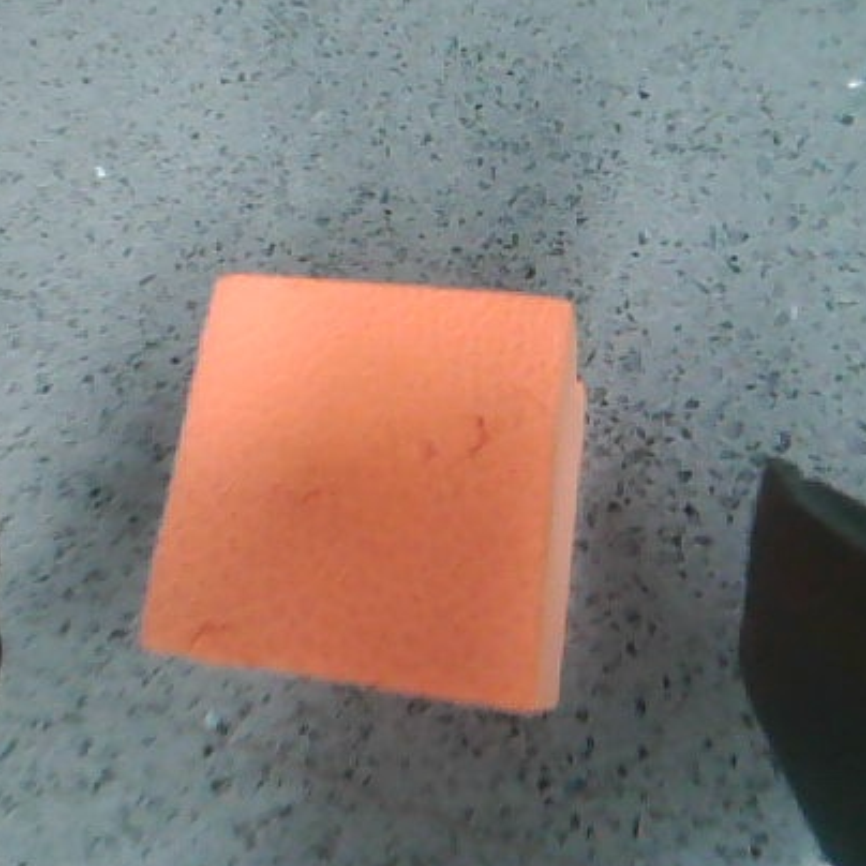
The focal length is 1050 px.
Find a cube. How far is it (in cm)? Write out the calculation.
Location: (374, 489)
Opposite edges: (347, 681), (400, 284)
Size in pixels = sqrt((400 - 347)^2 + (681 - 284)^2) = 401 px
True size: about 5.9 cm
Distance from the camera = focal length * true size / size in pixels = 1050 * 5.9 / 401 = 15.4 cm
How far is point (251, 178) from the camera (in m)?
0.25
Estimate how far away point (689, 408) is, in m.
0.21
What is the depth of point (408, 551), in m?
0.15
